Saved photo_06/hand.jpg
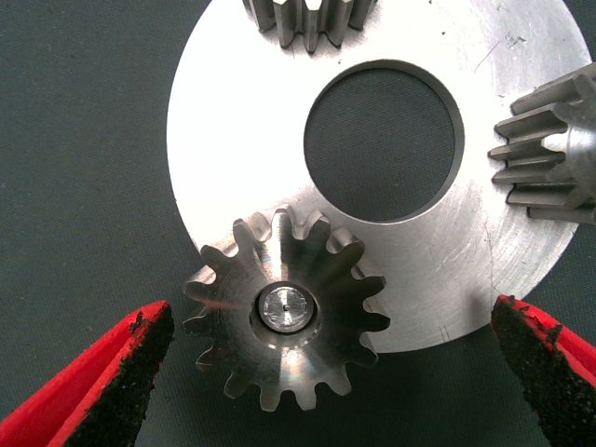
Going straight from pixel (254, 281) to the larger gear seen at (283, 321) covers 1.4 cm.
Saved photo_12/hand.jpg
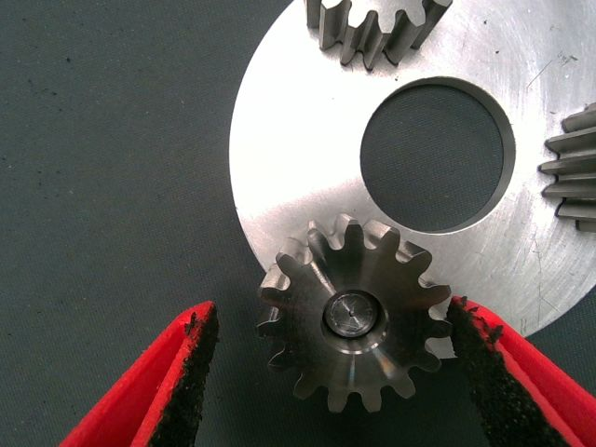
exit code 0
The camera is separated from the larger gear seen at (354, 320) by 9.1 cm.
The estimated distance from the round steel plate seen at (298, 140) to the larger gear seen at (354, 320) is 6.0 cm.
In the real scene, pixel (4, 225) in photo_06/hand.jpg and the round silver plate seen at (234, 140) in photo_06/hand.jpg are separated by 8.6 cm, point to point.
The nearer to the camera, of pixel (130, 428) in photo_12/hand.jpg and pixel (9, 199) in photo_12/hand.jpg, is pixel (130, 428) in photo_12/hand.jpg.
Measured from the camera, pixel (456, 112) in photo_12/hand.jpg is 12.3 cm away.
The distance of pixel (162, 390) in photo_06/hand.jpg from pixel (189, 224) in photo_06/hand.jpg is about 6.3 cm.
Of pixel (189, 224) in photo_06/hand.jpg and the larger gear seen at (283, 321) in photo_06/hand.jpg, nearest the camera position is the larger gear seen at (283, 321) in photo_06/hand.jpg.
